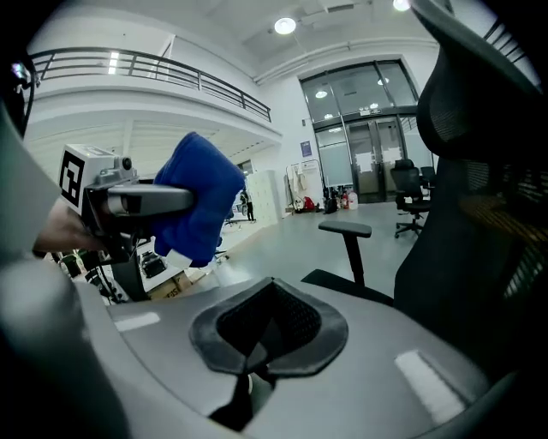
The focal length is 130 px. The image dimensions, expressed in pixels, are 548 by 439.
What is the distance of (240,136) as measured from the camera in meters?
3.29

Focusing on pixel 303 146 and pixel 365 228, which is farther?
pixel 303 146

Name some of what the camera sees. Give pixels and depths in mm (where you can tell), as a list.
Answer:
- backrest (480, 214)
- armrest (345, 228): 495 mm

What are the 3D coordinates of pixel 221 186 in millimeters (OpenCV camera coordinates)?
(-61, -32, 141)

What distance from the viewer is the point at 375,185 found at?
3.17 meters

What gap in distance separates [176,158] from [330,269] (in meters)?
1.65

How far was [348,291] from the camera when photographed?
47.0cm

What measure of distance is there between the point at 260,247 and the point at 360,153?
3.71 metres

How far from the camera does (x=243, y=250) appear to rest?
2470mm

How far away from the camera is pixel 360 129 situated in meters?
2.90

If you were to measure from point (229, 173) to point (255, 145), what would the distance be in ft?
15.59

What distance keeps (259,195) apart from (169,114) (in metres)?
3.40

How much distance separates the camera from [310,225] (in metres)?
2.93

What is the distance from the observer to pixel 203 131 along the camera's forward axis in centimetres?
247.6

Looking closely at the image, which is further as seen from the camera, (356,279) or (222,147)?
(222,147)

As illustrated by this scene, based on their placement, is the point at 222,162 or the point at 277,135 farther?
the point at 277,135

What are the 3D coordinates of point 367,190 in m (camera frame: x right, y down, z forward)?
(2.793, -0.701, 3.337)

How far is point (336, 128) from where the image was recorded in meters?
3.25
